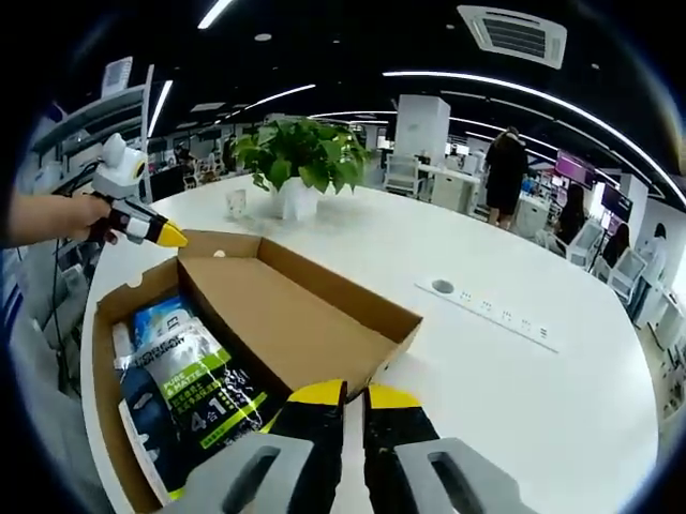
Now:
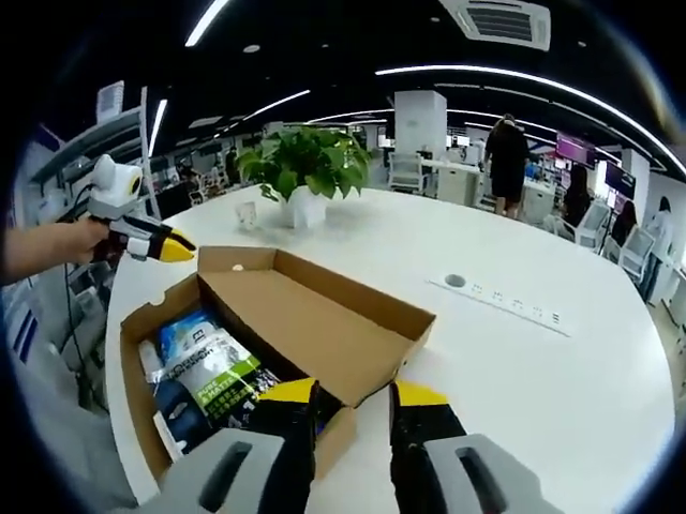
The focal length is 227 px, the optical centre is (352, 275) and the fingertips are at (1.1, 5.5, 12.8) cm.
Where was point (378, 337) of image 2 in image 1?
[361, 337]
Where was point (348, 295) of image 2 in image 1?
[333, 290]
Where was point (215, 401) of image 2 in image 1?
[181, 394]
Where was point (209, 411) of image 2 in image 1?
[173, 405]
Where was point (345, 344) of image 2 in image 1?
[324, 342]
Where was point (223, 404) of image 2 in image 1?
[188, 398]
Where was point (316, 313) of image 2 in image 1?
[296, 307]
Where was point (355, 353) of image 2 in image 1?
[333, 353]
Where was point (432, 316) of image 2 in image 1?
[419, 318]
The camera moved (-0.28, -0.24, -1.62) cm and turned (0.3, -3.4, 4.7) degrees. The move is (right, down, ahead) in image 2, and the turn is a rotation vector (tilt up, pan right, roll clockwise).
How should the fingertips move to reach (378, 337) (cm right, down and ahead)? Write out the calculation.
In image 1: (361, 337)
Lens distortion: small
Corrected for the turn = (361, 337) rotated by (-0.3, 3.4, -4.7) degrees = (380, 337)
Disparity in x = 380 - 378 = 2 px, too small to triangulate
Estimated depth: about 24.9 cm
Right of the camera: about 3.0 cm
Down from the camera: about 7.1 cm
Offset = (right, down, depth) - fingertips = (3.0, 7.1, 24.9) - (1.1, 5.5, 12.8) = (1.9, 1.6, 12.1) cm
Is that point where the fingertips would close? no
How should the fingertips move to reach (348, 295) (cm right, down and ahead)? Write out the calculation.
In image 1: (333, 290)
Lens distortion: small
Corrected for the turn = (333, 290) rotated by (-0.3, 3.4, -4.7) degrees = (348, 292)
Disparity in y = 292 - 295 = -3 px, too small to triangulate
Estimated depth: about 30.7 cm
Right of the camera = (x - centre x) * depth / focal length = (348 - 352) * 30.7 / 227 = -0.5 cm
Down from the camera = (y - centre y) * depth / focal length = (295 - 275) * 30.7 / 227 = 2.7 cm
Offset = (right, down, depth) - fingertips = (-0.5, 2.7, 30.7) - (1.1, 5.5, 12.8) = (-1.6, -2.8, 17.9) cm
Is that point where the fingertips would close? no
